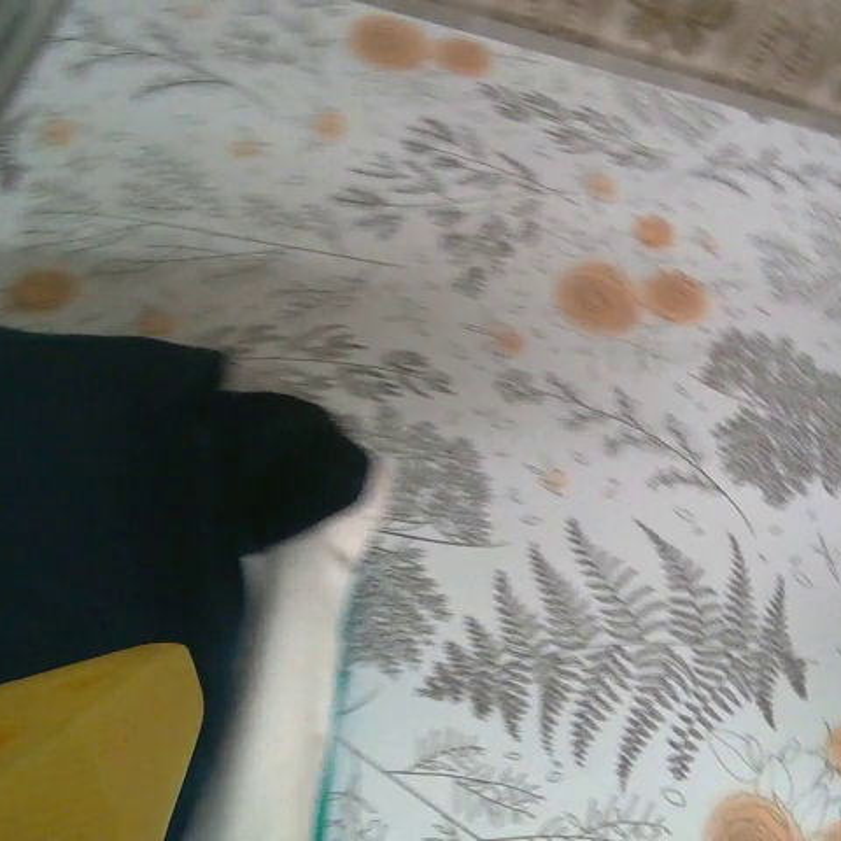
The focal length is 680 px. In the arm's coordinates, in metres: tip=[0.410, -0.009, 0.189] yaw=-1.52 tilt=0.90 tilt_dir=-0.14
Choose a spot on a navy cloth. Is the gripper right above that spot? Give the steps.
Navy cloth: at (120, 480)
Spot straight below the gripper: (424, 708)
Gap right in the image ≈ -0.098 m
Gap up in the image ≈ 0.060 m
Image right, in the arm's axes = (cos(yaw), sin(yaw)) = (cos(-1.52), sin(-1.52)) = (0.051, -0.999)
Image up, in the arm's axes = (-sin(yaw), cos(yaw)) = (0.999, 0.051)
Move = gap right * image right + gap up * image up = -0.098 * (0.051, -0.999) + 0.060 * (0.999, 0.051) = (0.055, 0.101) m
Goal = tip + move = (0.410, -0.009) + (0.055, 0.101) = (0.465, 0.092) m
Length of the move = sqrt(0.055^2 + 0.101^2) = 0.115 m
Lined up (within 0.02 m)? 0.115 >= 0.02, so no
